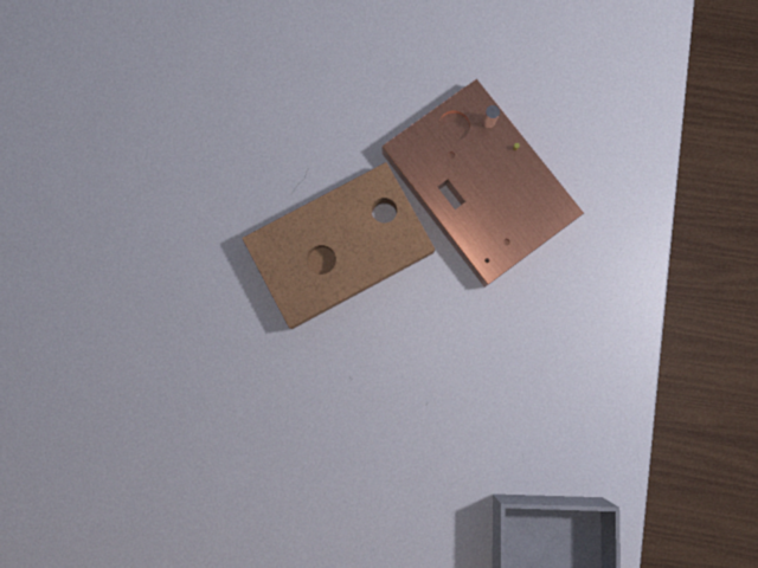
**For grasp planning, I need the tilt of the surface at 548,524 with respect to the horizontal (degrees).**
0

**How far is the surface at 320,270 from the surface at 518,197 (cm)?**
16.6

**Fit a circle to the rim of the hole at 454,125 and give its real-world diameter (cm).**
2.5

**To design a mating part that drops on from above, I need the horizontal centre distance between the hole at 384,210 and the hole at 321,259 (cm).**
6.3

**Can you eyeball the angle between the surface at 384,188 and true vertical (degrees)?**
90

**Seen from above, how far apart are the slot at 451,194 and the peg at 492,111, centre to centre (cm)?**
6.7

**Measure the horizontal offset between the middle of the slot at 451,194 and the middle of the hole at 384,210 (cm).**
5.4

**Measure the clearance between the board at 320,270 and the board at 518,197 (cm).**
0.5

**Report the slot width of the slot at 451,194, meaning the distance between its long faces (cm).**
1.1

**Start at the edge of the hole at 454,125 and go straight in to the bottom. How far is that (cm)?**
0.4

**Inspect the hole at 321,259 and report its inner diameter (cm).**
2.3

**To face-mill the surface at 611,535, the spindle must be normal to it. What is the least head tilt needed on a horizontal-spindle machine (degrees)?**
2

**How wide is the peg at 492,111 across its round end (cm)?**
1.1

